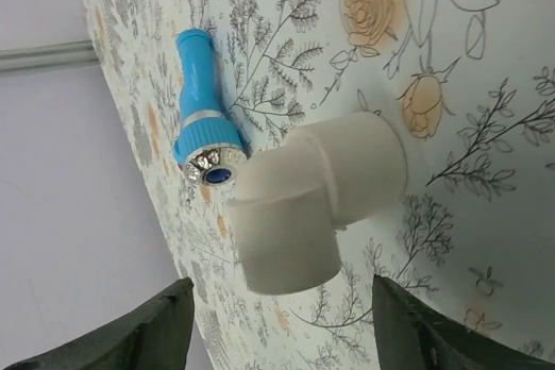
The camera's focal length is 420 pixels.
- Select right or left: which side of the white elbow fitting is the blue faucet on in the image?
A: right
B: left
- B: left
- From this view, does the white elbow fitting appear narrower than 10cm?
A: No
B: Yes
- B: Yes
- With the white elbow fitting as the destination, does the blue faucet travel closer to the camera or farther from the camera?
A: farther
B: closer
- B: closer
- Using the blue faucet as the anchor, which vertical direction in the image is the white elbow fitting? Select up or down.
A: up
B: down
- B: down
